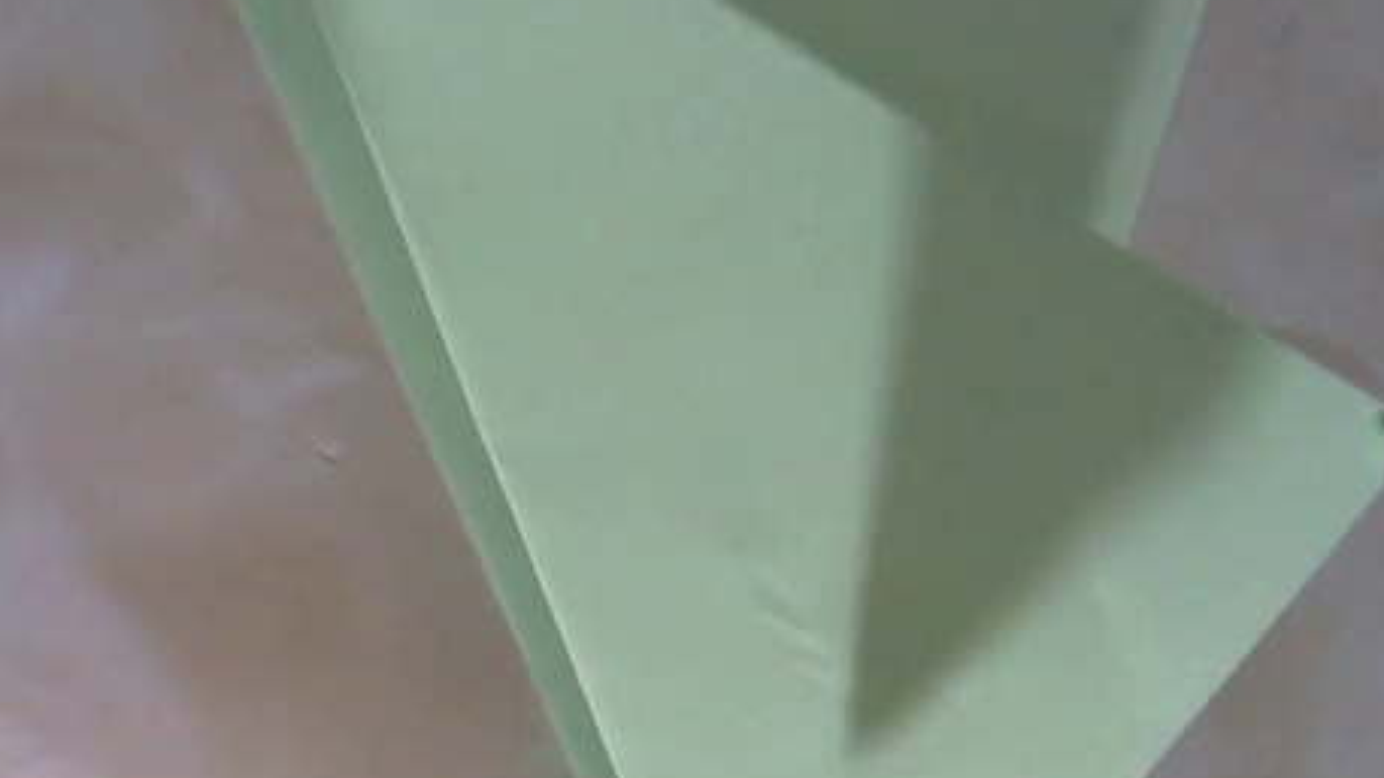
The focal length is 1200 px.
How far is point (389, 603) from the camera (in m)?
0.12
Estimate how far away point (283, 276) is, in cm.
12.2
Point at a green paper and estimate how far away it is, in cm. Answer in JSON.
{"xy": [725, 92], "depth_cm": 12.4}
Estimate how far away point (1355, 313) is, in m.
0.12
